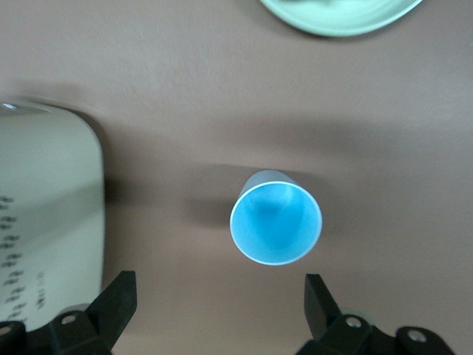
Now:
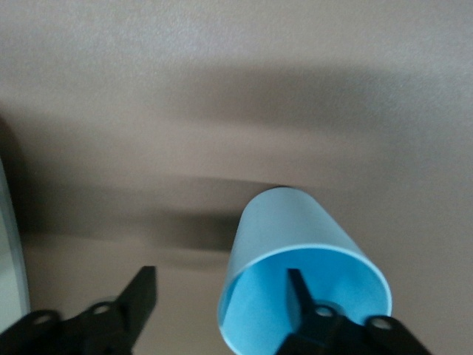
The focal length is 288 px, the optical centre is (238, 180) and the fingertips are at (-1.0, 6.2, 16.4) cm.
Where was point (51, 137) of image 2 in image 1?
[131, 139]
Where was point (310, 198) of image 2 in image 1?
[286, 176]
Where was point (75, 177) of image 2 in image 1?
[143, 164]
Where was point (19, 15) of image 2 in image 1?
[122, 72]
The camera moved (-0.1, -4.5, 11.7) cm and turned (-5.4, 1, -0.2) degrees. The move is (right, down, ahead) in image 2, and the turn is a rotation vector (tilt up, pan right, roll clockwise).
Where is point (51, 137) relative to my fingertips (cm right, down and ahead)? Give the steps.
Match in image 1: (131, 139)
Lens distortion: small
Without the rotation = (131, 139) rotated by (5.4, -1, 0.2) degrees = (123, 110)
Shift in x = 123 − 51 = 72 px
Pixels from centre = 123 − 238 = -115 px
Depth = (focal length × move right − pixels from centre × move ahead) ÷ shift = (288 × (-0.1) − (-115) × 11.7) ÷ 72 = (-28.8 − (-1345.5)) ÷ 72 = 1316.7 ÷ 72 = 18.3 cm
Right of the camera ≈ -12.1 cm
Down from the camera ≈ -2.8 cm
From the fingertips = (right, down, depth) − fingertips = (-12.1, -2.8, 18.3) − (-1.0, 6.2, 16.4) = (-11.1, -9.0, 1.9) cm
Between the fingers? no
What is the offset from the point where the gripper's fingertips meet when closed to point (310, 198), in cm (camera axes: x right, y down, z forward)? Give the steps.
Match in image 1: (286, 176)
Lens distortion: small
Without the rotation = (286, 176) rotated by (5.4, -1, 0.2) degrees = (281, 149)
Shift in y = 149 − 198 = -49 px
Pixels from centre = 149 − 180 = -31 px
Depth = (focal length × move down − pixels from centre × move ahead) ÷ shift = (288 × (-4.5) − (-31) × 11.7) ÷ (-49) = (-1296 − (-362.7)) ÷ (-49) = -933.3 ÷ (-49) = 19.0 cm
Right of the camera = (x − centre x) × depth ÷ focal length = (310 − 238) × 19.0 ÷ 288 = 4.8 cm
Down from the camera = (y − centre y) × depth ÷ focal length = (198 − 180) × 19.0 ÷ 288 = 1.2 cm
From the fingertips = (right, down, depth) − fingertips = (4.8, 1.2, 19.0) − (-1.0, 6.2, 16.4) = (5.8, -5.0, 2.6) cm
Between the fingers? no
